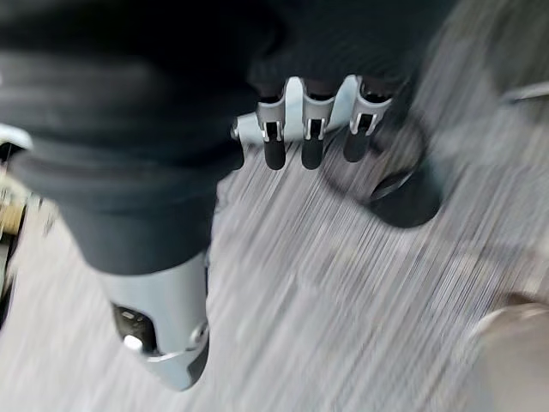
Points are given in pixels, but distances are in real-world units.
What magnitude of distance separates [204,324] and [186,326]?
1.9 cm

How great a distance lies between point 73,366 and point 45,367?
379mm

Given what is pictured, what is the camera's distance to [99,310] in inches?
58.15

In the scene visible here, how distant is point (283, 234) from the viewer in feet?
2.91

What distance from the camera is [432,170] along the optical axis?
2.216 feet

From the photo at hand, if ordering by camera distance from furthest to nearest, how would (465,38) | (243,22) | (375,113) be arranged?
1. (465,38)
2. (375,113)
3. (243,22)

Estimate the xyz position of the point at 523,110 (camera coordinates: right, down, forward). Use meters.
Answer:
(0.580, -0.240, 0.595)

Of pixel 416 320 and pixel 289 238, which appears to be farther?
pixel 289 238

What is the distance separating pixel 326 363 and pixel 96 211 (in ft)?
2.29

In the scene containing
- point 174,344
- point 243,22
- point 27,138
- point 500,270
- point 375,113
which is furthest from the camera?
point 500,270

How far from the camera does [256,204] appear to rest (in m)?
1.02

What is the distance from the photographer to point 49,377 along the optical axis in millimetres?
1537

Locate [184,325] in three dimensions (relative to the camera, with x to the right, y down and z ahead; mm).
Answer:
(-61, 84, 213)

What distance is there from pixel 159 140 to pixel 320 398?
736 mm

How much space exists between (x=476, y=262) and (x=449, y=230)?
0.274 feet

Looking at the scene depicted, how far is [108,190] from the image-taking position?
0.301 ft

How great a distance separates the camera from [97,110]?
60 millimetres

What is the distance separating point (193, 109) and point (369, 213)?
736 millimetres

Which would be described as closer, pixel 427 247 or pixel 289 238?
pixel 427 247

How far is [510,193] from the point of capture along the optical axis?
0.57 m

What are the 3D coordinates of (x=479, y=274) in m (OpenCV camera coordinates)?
(0.436, 0.112, 0.547)

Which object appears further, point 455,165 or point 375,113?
point 455,165

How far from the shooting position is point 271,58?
62 mm
